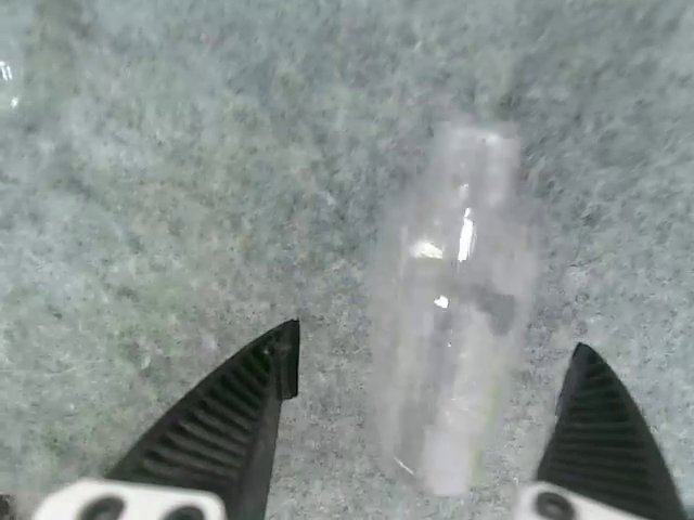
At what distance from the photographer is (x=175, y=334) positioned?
174 mm

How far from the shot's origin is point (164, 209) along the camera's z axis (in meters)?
0.161

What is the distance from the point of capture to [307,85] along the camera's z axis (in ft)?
0.503

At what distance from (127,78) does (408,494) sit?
18.7cm

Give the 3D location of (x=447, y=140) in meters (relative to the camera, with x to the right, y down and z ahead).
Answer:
(0.030, -0.040, 0.162)

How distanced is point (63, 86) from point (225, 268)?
73 mm

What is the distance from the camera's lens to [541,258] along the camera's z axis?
0.582ft

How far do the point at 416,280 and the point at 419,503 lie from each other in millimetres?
101

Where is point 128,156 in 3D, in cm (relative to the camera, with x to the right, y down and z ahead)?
(-7.2, -3.3, 15.6)

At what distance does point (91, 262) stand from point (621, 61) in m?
0.187

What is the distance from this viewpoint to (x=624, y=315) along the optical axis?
0.187 metres

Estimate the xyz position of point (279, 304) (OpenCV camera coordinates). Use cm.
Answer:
(-2.8, 1.6, 17.4)

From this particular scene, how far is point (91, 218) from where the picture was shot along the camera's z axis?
0.161 m

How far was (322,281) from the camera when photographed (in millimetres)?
173

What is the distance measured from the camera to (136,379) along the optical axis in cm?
17.9

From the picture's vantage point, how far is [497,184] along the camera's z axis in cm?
16.8

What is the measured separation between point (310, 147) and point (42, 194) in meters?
0.087

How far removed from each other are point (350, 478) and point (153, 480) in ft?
0.447
